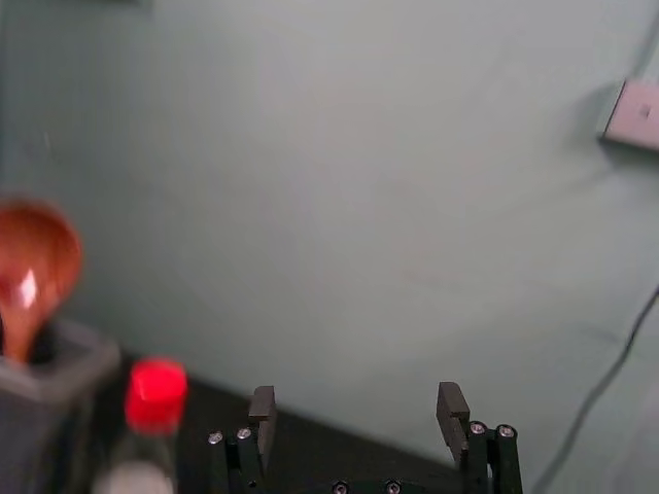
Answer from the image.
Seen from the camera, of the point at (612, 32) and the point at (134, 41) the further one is the point at (134, 41).
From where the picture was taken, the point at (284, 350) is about 81.3 centimeters away.
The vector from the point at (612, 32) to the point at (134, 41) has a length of 79.6 centimeters.
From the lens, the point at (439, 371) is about 77.9 centimeters away.
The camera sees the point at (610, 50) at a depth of 62.8 centimeters.
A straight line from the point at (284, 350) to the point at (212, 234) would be 27.1 centimeters long.
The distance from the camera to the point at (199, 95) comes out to 72.9 centimeters.
